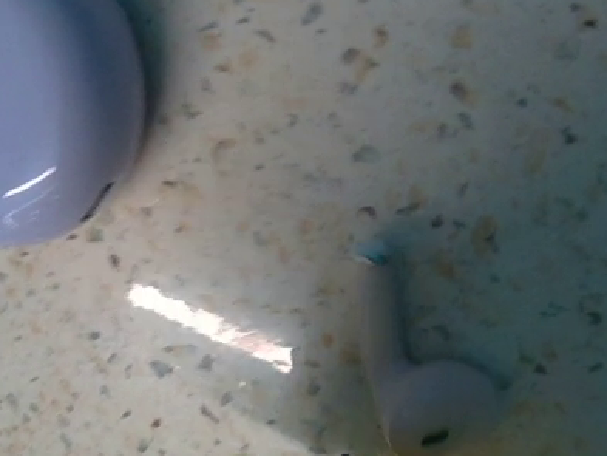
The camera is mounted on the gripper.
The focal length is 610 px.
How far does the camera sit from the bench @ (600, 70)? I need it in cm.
7
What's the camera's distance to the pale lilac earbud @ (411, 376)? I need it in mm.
88
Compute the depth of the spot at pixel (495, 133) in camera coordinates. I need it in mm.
80
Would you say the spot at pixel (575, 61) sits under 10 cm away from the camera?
Yes
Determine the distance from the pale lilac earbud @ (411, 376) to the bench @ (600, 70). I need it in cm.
5
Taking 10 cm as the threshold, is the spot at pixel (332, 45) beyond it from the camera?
No
